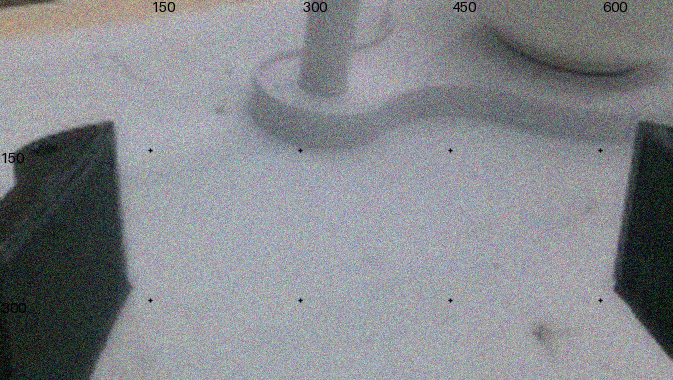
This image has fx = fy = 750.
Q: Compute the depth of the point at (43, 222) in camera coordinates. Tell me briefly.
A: I'd say 7.7 cm.
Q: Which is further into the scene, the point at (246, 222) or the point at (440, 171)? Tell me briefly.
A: The point at (440, 171).
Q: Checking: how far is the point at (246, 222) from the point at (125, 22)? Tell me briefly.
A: It's about 16.3 cm.
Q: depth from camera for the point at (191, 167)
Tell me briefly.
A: The point at (191, 167) sits about 27.7 cm away.
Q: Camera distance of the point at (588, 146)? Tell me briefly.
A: Looks like 33.0 cm.
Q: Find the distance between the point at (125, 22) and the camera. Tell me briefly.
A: 36.6 cm, roughly.
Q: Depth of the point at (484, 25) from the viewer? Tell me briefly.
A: Estimated at 39.0 cm.
